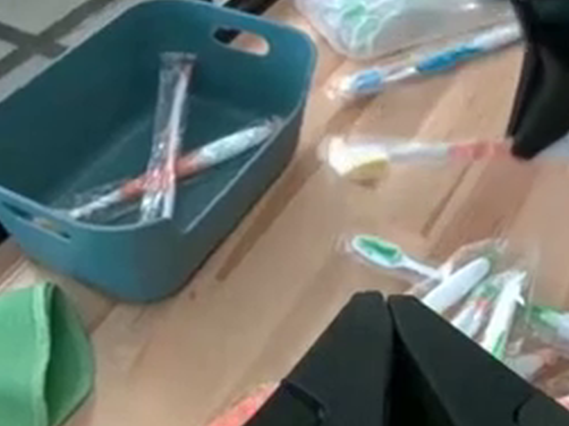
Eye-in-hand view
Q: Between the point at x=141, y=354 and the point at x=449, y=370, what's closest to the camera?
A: point at x=449, y=370
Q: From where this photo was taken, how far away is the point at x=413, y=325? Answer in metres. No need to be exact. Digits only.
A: 0.09
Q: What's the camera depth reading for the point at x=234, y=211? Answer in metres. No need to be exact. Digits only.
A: 0.44
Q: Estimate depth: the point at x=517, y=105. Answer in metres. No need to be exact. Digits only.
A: 0.39
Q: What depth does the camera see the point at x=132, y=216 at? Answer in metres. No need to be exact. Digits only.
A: 0.46
